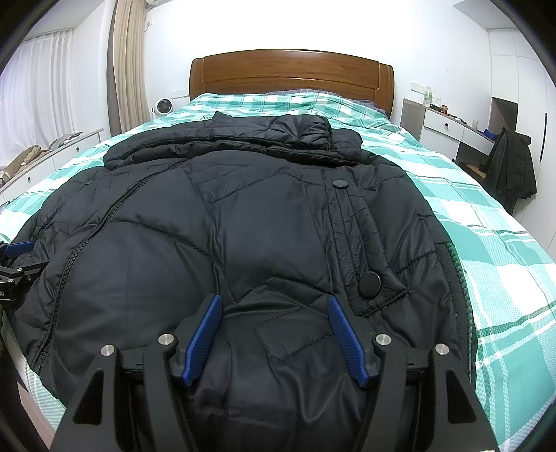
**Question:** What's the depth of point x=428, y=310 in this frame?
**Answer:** The depth is 0.096m.

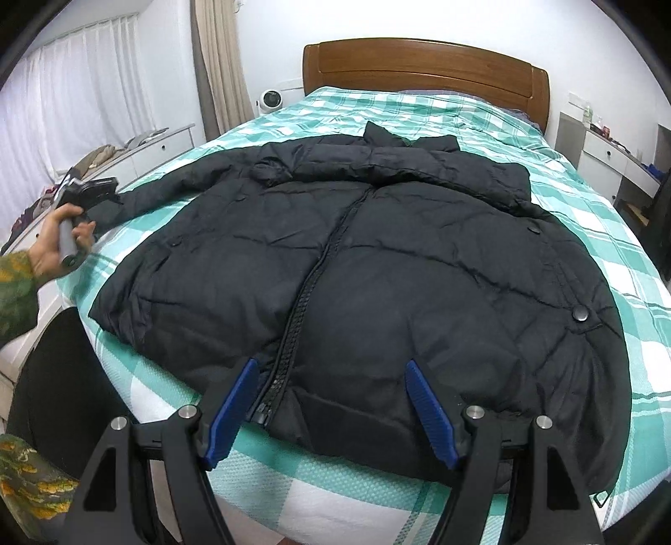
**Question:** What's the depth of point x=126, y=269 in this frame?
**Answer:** The depth is 0.208m.

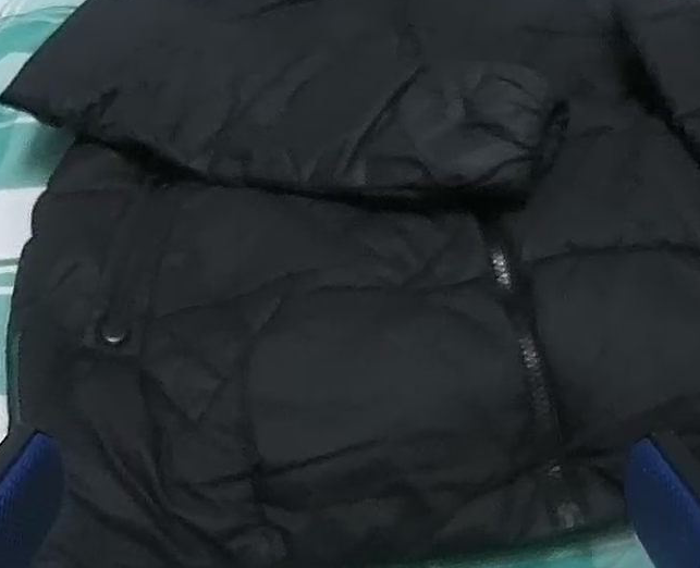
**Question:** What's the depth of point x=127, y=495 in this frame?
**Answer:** The depth is 0.263m.

